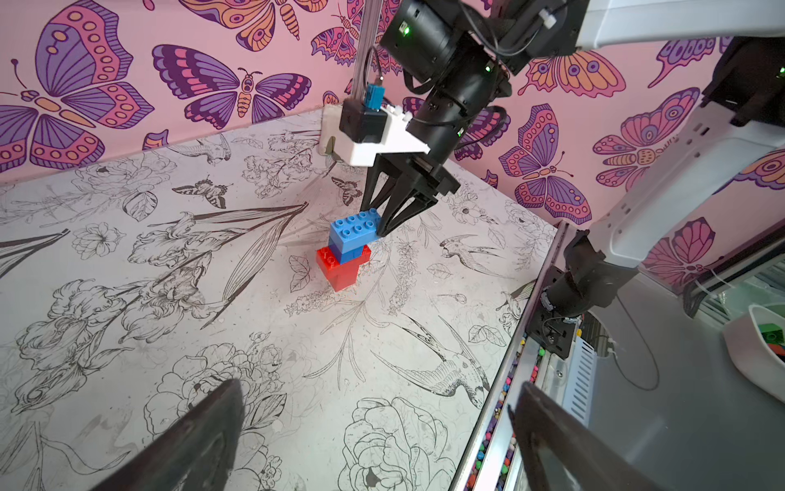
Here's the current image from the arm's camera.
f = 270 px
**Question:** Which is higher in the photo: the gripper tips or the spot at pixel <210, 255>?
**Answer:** The spot at pixel <210, 255>

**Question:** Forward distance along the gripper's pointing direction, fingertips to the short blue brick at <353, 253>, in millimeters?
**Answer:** 224 millimeters

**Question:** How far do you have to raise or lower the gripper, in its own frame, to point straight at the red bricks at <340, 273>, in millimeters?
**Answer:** Down by 101 millimeters

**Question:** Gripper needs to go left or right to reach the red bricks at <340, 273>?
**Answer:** Left

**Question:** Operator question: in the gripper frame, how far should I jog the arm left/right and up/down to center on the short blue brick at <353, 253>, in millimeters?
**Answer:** Left by 33 millimeters, then down by 74 millimeters

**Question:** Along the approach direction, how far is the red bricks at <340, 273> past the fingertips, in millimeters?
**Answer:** 224 millimeters

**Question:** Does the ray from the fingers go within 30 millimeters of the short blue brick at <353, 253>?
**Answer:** No

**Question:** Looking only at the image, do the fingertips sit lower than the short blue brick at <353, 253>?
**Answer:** Yes

